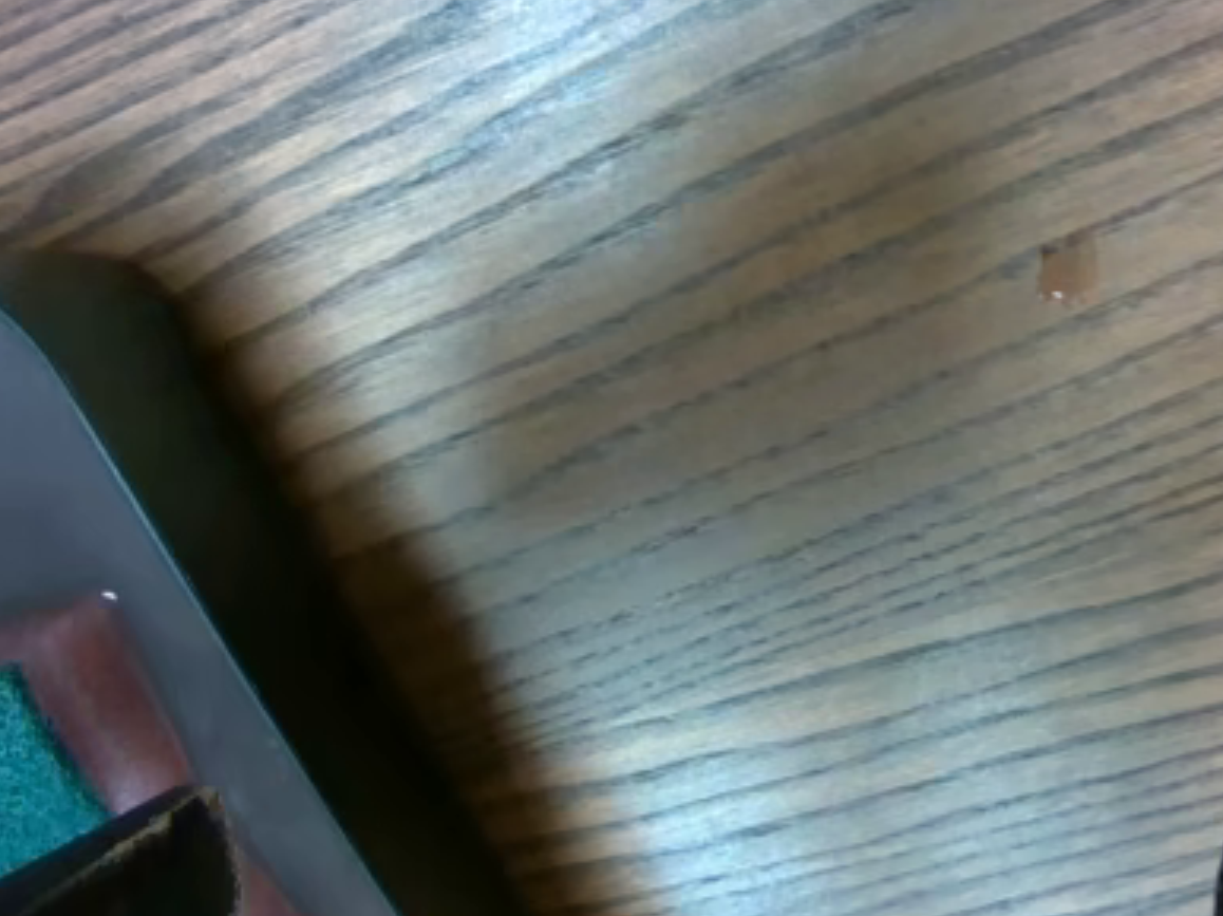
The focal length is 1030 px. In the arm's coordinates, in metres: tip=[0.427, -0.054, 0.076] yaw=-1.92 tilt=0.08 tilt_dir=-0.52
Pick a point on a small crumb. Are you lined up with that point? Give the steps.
Small crumb: at (1066, 277)
Going straight down, the gripper lands at: (718, 510)
Offset right in the picture ≈ 0.053 m
Offset up in the picture ≈ 0.038 m
Picture right, in the arm's axes = (cos(yaw), sin(yaw)) = (cos(-1.92), sin(-1.92)) = (-0.342, -0.940)
Picture up, in the arm's axes = (-sin(yaw), cos(yaw)) = (0.940, -0.342)
Move = offset right · picture right + offset up · picture up = 0.053 · (-0.342, -0.940) + 0.038 · (0.940, -0.342) = (0.018, -0.063) m
Goal = tip + move = (0.427, -0.054) + (0.018, -0.063) = (0.445, -0.117) m
Length of the move = √(0.018² + (-0.063)²) = 0.066 m
Lined up (within 0.02 m)? 0.066 ≥ 0.02, so no
